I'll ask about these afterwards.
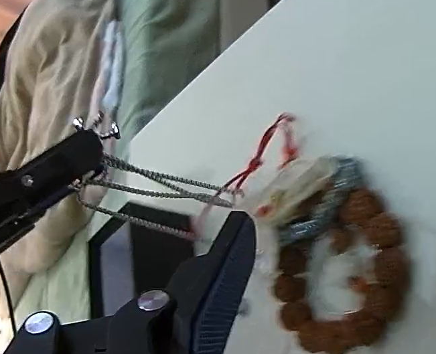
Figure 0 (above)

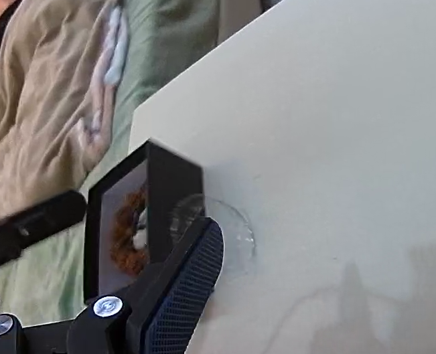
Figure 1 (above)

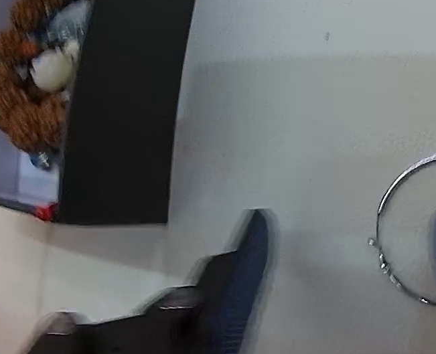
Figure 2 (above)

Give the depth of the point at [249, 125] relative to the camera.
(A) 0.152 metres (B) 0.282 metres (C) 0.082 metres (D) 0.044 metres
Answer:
A
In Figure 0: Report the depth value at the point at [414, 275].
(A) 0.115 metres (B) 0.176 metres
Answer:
B
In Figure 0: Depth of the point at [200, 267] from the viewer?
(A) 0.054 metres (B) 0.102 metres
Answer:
B
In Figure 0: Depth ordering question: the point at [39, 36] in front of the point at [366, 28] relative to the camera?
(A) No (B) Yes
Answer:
A
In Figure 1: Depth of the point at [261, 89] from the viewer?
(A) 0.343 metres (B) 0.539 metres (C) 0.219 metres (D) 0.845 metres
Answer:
A
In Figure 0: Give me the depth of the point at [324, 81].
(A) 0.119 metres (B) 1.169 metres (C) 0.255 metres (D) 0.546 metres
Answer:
C
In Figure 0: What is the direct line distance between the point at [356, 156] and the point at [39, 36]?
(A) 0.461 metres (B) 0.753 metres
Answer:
B
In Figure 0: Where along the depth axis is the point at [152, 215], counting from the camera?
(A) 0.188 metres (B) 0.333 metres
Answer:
B
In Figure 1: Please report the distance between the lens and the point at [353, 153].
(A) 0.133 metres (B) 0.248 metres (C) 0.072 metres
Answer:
B
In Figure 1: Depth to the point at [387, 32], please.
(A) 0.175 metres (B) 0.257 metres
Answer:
B
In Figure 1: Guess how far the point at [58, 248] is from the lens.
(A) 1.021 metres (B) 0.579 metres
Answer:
B
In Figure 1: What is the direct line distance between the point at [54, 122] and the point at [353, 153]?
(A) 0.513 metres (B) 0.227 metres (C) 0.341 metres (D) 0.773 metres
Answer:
A
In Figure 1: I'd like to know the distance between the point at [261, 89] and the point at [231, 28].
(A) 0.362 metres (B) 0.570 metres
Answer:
B
